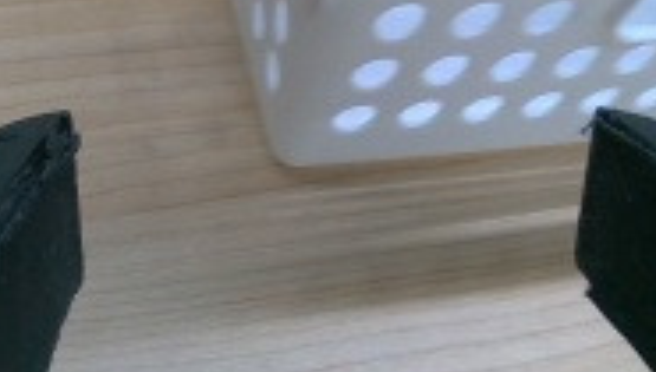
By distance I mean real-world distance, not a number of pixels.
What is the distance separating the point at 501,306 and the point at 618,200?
8.3 cm

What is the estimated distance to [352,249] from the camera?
17.3 cm

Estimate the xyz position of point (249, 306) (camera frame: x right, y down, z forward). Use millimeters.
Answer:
(-16, 24, 160)

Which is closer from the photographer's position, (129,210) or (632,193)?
(632,193)

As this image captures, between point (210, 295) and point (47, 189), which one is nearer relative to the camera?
point (47, 189)

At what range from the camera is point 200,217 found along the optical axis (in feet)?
0.550

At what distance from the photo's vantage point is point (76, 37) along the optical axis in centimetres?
18.5

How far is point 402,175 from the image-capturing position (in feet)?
0.613

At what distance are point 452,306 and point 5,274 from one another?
0.378ft

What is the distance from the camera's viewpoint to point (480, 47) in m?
0.149

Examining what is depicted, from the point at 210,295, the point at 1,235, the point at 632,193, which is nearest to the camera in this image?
the point at 1,235

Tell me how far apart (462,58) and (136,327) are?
0.083 metres

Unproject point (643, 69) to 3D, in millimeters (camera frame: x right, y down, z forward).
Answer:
(68, -26, 173)

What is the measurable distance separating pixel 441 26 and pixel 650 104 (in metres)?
0.077

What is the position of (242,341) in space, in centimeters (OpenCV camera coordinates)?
(-1.7, 3.1, 15.6)

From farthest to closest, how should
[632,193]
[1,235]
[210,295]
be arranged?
[210,295] > [632,193] > [1,235]

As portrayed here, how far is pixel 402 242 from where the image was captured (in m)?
0.177

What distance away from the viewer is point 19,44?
0.181 metres

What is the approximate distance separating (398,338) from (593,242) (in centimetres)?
7.1

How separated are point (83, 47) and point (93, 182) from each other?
1.54 inches

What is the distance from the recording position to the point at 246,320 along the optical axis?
158mm

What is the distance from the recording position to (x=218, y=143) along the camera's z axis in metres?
0.179

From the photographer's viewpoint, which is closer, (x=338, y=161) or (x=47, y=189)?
(x=47, y=189)
